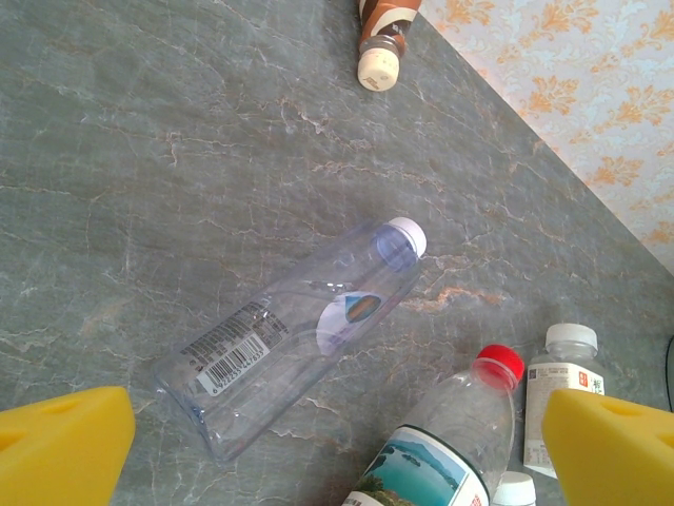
Operator: does the tool need to go right to center on the white cap at (409,235)
(yes/no)
Robot: Yes
